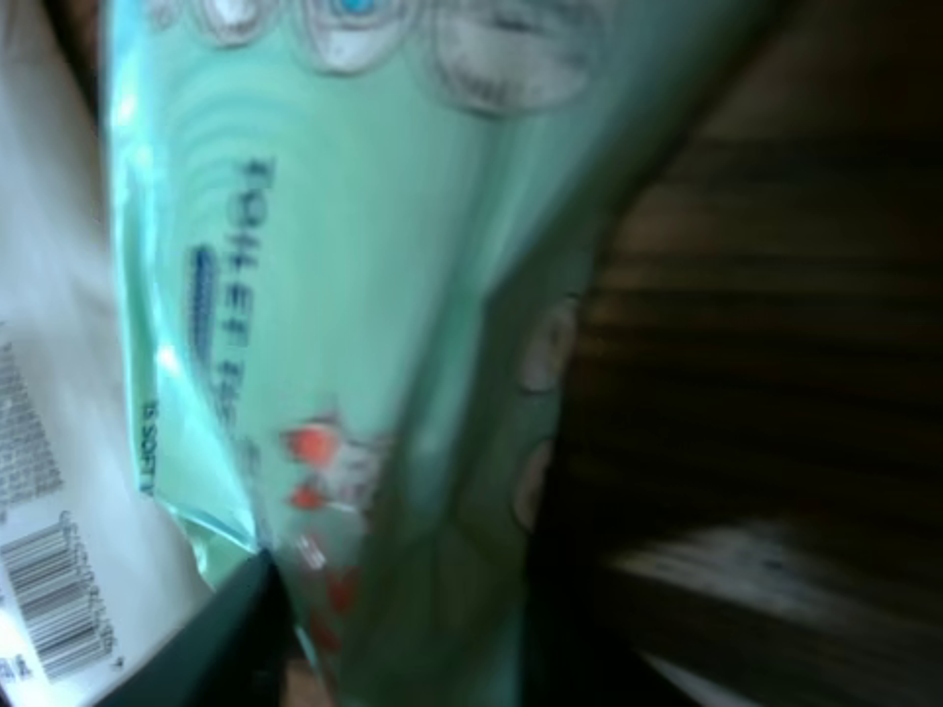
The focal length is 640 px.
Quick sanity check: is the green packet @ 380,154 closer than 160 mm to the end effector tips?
Yes

